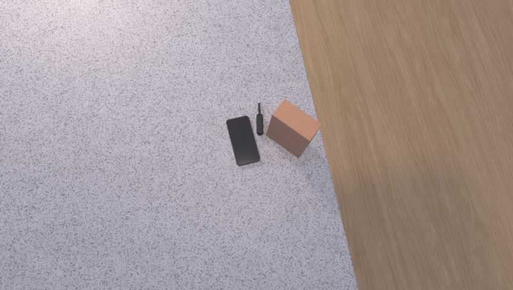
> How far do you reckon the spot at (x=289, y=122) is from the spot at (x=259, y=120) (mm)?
Roughly 172 millimeters
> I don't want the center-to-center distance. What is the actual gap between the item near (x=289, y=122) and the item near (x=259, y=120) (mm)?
Roughly 8 millimeters
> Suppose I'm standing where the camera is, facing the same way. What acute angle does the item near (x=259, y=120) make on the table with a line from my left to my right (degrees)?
Roughly 88 deg
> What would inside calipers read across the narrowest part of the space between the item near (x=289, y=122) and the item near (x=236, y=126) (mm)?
Roughly 35 millimeters
